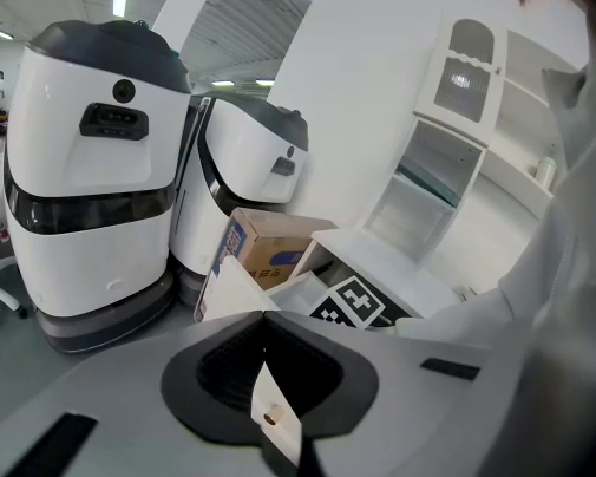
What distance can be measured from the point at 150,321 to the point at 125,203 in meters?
0.579

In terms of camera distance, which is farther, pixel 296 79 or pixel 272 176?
pixel 296 79

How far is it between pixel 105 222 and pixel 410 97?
4.410 feet

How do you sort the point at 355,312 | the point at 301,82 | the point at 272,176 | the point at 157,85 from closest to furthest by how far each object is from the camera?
the point at 355,312, the point at 157,85, the point at 272,176, the point at 301,82

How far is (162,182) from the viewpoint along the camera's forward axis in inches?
16.88

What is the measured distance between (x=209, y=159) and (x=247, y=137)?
18.1cm

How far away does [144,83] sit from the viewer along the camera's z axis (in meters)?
0.219

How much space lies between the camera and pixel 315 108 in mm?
1004

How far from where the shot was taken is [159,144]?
0.355 m

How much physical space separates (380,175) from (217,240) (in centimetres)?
84.4

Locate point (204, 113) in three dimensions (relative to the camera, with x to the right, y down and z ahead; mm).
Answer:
(-376, -530, 579)

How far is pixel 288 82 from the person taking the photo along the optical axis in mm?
1082

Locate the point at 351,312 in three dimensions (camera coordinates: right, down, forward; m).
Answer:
(0.065, 0.087, 0.207)

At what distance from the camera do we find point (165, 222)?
1.755ft

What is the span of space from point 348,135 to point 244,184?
26.87 inches

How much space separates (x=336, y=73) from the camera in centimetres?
88.4

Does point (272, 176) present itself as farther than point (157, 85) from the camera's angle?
Yes

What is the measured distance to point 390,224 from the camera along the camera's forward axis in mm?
864

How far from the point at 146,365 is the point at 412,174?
76.6 centimetres

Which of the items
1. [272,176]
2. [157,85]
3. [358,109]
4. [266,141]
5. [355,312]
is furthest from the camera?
[358,109]

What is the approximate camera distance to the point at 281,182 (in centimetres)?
81.1

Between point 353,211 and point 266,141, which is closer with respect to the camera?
point 266,141

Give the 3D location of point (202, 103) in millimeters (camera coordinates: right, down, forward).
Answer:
(-398, -598, 580)
